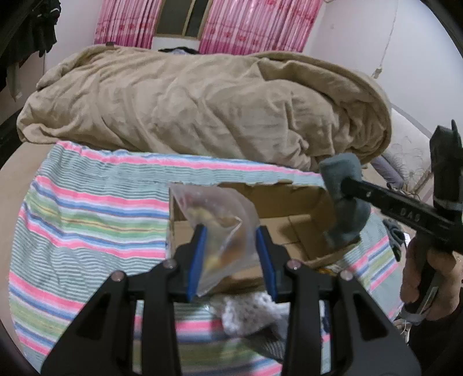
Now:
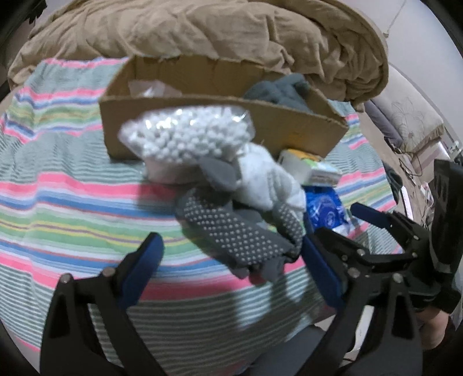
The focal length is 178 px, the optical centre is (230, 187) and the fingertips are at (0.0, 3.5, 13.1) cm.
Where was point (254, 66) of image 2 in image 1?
[284, 186]
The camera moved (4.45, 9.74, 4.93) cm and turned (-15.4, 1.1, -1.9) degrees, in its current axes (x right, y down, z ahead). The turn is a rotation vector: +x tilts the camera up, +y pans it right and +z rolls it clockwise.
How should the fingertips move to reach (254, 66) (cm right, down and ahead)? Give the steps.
Same point in image 1: (284, 186)
Lens distortion: too large to triangulate
Depth ≈ 19.9 cm
Right of the camera ≈ 3.2 cm
Down from the camera ≈ -16.5 cm
From the fingertips = (right, down, depth) - fingertips = (3.2, -16.5, 19.9) - (0.0, 3.5, 13.1) = (3.2, -20.0, 6.8) cm
Between the fingers? no
